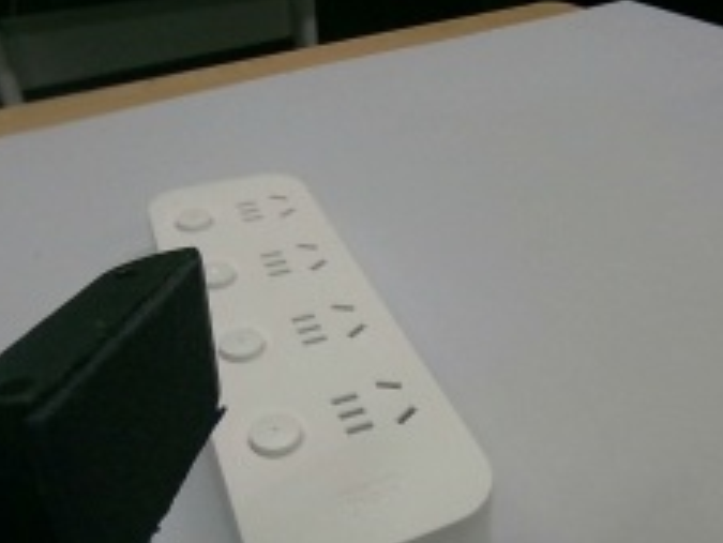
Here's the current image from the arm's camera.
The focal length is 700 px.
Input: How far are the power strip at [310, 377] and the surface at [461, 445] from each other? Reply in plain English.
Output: Measured point to point, the power strip at [310, 377] and the surface at [461, 445] are 0.052 meters apart.
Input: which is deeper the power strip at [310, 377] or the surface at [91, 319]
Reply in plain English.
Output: Comparing the power strip at [310, 377] with the surface at [91, 319], the object at greater depth is the power strip at [310, 377].
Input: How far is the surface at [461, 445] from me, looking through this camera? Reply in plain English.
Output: The picture puts the surface at [461, 445] at a depth of 0.189 meters.
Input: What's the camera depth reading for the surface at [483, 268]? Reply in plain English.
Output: From the lens, the surface at [483, 268] is about 0.315 meters away.
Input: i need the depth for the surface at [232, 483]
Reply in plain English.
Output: Relative to the camera, the surface at [232, 483] sits at a depth of 0.183 meters.
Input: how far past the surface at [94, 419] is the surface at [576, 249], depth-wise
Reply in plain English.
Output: The surface at [576, 249] is farther from the camera than the surface at [94, 419] by 0.253 meters.
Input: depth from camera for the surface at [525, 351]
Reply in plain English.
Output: Seen from the camera, the surface at [525, 351] lies at a depth of 0.265 meters.
